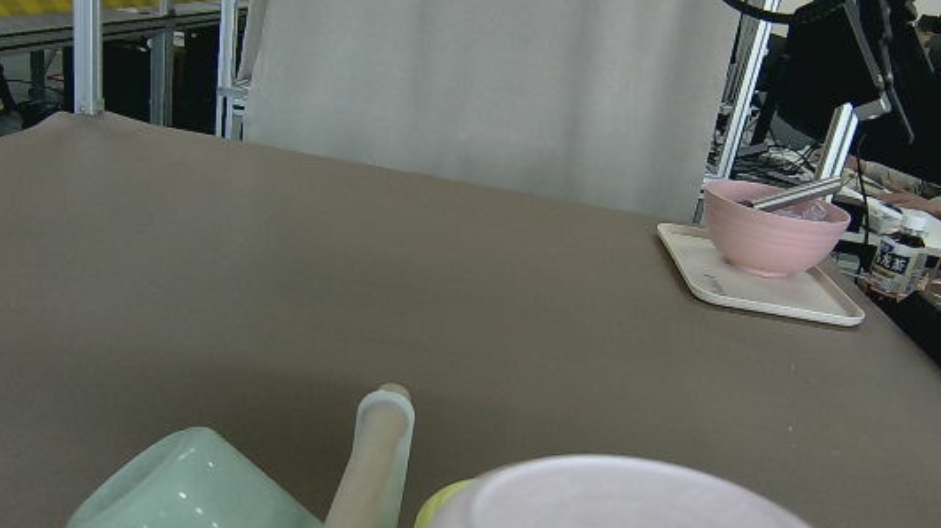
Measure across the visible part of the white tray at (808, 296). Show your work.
Real span ≈ 25.5 cm
Edges: (672, 255), (862, 318)
Span in the image = √((862 - 672)² + (318 - 255)²) = 200 px
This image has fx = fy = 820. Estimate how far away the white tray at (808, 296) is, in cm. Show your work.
Distance from the camera = focal length × real span / span in the image = 820 × 25.5 / 200 = 104.5 cm
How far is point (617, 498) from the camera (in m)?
0.100
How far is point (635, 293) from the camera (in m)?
0.972
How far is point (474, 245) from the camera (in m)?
1.030
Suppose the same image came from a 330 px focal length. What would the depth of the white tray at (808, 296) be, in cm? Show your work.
Distance from the camera = focal length × real span / span in the image = 330 × 25.5 / 200 = 42.1 cm
